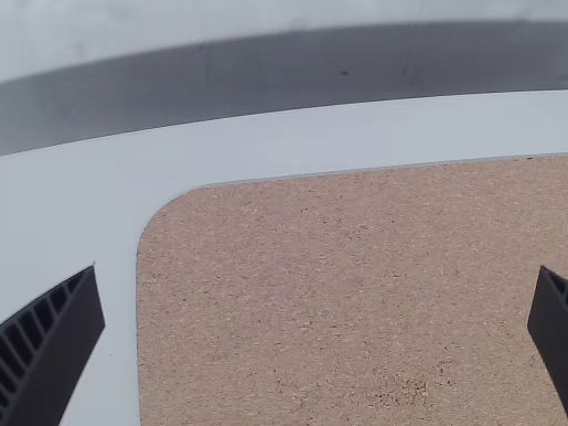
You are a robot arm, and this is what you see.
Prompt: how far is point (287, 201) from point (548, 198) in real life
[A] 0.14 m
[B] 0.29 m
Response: [A]

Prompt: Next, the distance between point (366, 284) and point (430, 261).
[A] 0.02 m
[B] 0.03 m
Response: [B]

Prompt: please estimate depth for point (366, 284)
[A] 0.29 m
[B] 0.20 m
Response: [A]

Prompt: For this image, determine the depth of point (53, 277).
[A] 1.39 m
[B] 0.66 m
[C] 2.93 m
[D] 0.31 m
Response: [D]

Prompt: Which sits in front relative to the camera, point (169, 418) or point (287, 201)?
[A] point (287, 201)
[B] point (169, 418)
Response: [B]

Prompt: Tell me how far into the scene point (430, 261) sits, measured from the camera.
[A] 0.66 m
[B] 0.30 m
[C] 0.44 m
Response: [B]

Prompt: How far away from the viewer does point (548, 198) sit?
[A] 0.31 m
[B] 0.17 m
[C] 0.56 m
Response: [A]

